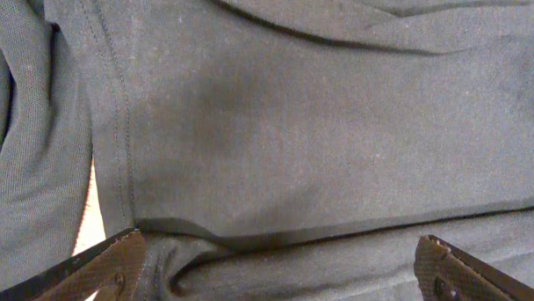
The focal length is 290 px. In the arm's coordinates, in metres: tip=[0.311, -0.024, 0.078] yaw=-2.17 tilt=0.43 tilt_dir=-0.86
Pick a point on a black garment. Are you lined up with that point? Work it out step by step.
Black garment: at (317, 113)
Spot straight below the gripper: (264, 191)
Error right in the image ≈ 0.033 m
Error up in the image ≈ 0.051 m
Image right, in the arm's axes = (cos(yaw), sin(yaw)) = (cos(-2.17), sin(-2.17)) = (-0.564, -0.826)
Image up, in the arm's axes = (-sin(yaw), cos(yaw)) = (0.826, -0.564)
Move = error right × image right + error up × image up = 0.033 × (-0.564, -0.826) + 0.051 × (0.826, -0.564) = (0.024, -0.056) m
Target = tip + move = (0.311, -0.024) + (0.024, -0.056) = (0.335, -0.080) m
Distance to move = √(0.024² + (-0.056)²) = 0.061 m
Lined up (within 0.02 m)? 0.061 ≥ 0.02, so no
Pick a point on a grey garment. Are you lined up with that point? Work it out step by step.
Grey garment: at (46, 143)
Spot straight below the gripper: (264, 191)
Error right in the image ≈ -0.123 m
Error up in the image ≈ 0.031 m
Image right, in the arm's axes = (cos(yaw), sin(yaw)) = (cos(-2.17), sin(-2.17)) = (-0.564, -0.826)
Image up, in the arm's axes = (-sin(yaw), cos(yaw)) = (0.826, -0.564)
Move = error right × image right + error up × image up = -0.123 × (-0.564, -0.826) + 0.031 × (0.826, -0.564) = (0.095, 0.084) m
Target = tip + move = (0.311, -0.024) + (0.095, 0.084) = (0.406, 0.060) m
Distance to move = √(0.095² + 0.084²) = 0.127 m
Lined up (within 0.02 m)? 0.127 ≥ 0.02, so no
